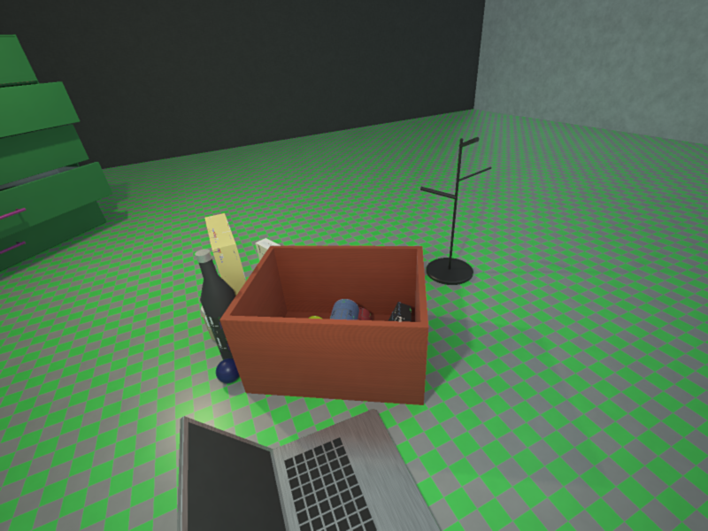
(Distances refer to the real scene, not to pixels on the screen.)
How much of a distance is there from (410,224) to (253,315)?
878 millimetres

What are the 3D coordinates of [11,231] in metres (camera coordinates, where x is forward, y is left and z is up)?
(1.263, 1.243, 0.124)

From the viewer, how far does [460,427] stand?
69.1 cm

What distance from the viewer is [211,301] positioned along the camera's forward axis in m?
0.78

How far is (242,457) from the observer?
583 millimetres

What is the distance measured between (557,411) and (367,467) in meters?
0.40

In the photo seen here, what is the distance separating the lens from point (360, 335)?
65.3cm

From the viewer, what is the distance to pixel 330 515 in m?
0.56

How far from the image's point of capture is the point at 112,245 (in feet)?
4.92

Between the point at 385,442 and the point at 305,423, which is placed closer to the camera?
the point at 385,442

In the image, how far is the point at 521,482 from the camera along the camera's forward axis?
1.961ft

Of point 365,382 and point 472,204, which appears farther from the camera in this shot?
point 472,204

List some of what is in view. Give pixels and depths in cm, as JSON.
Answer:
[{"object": "ball", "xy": [227, 371], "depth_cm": 79.2}]

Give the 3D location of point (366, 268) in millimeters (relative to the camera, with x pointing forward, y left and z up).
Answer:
(914, -34, -8)

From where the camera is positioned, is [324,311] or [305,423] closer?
[305,423]

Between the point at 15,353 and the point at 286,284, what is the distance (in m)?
0.77

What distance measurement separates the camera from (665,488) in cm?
57.5

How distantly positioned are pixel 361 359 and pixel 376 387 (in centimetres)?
8.4
